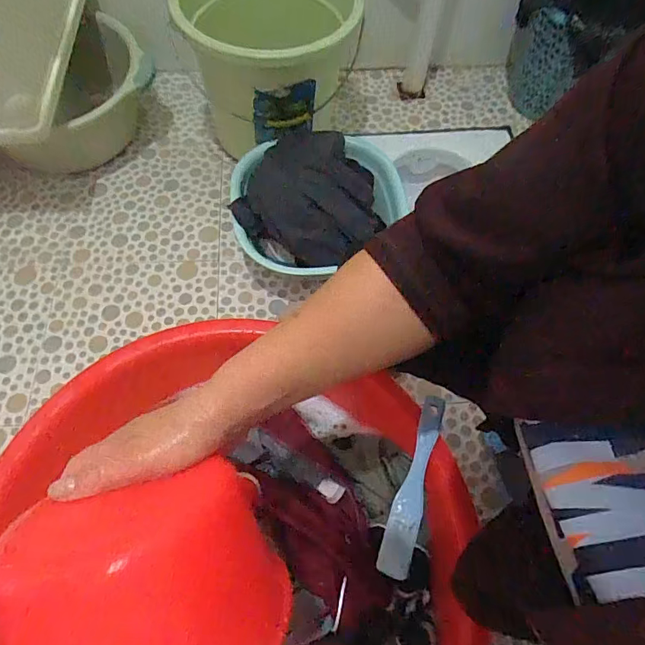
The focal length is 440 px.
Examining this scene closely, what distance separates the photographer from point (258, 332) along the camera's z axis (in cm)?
59.1

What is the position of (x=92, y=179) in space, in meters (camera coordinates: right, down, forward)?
(-0.483, -0.302, 0.894)

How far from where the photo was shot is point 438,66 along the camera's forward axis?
1.05 metres

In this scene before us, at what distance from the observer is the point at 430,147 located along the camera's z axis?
39.32 inches

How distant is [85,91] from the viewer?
99.3 centimetres

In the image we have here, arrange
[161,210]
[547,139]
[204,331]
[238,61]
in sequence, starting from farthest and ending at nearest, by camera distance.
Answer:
[161,210]
[238,61]
[204,331]
[547,139]

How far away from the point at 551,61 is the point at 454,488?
86.4 cm

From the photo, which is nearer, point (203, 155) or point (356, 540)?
point (356, 540)

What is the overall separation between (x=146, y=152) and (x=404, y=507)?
85.9cm

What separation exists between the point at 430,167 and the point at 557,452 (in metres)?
0.90

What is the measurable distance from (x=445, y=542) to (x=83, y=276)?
2.402 ft

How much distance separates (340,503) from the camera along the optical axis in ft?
1.80

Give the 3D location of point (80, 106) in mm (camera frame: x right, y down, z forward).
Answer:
(-589, -526, 1026)

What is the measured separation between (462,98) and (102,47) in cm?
81.9

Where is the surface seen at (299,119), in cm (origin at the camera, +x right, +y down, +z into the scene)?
(-4.4, -38.2, 81.0)

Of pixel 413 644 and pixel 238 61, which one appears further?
pixel 238 61

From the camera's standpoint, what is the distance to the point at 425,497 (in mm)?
523

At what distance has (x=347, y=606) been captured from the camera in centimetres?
50.2

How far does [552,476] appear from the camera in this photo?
0.771 ft

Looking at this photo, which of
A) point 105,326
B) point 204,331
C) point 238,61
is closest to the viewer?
point 204,331

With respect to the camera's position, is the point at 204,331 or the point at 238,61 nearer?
the point at 204,331

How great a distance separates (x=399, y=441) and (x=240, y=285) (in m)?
0.41

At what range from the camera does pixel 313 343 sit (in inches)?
11.81
